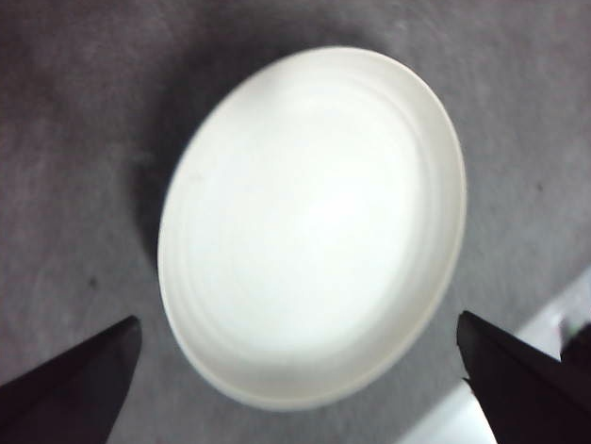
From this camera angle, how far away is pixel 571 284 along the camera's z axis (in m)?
0.421

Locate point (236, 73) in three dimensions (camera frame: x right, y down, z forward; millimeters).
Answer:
(-32, -79, 229)

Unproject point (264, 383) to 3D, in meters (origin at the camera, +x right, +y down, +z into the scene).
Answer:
(-0.018, 0.096, 0.255)

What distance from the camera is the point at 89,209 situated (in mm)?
212

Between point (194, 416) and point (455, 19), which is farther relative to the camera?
point (455, 19)

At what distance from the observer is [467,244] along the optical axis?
0.342m

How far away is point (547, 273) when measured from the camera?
15.69 inches

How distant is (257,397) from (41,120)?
180 mm

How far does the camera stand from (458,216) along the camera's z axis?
28.7 centimetres

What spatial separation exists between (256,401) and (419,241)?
0.147 meters

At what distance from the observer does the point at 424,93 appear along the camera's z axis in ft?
0.832

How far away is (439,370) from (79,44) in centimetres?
34.2

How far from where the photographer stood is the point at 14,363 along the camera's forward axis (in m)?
0.214

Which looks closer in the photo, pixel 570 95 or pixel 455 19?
pixel 455 19

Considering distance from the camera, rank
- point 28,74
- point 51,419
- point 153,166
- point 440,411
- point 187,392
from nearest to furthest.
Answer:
1. point 51,419
2. point 28,74
3. point 153,166
4. point 187,392
5. point 440,411

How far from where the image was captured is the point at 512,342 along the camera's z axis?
0.328 ft

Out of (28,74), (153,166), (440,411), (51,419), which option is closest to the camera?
(51,419)

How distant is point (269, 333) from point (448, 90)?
0.205 metres

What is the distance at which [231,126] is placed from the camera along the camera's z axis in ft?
0.686

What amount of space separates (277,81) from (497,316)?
0.295 meters

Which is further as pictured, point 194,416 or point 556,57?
point 556,57

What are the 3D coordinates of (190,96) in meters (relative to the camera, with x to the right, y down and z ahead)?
(-0.054, -0.064, 0.221)

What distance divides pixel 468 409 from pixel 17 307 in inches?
14.63
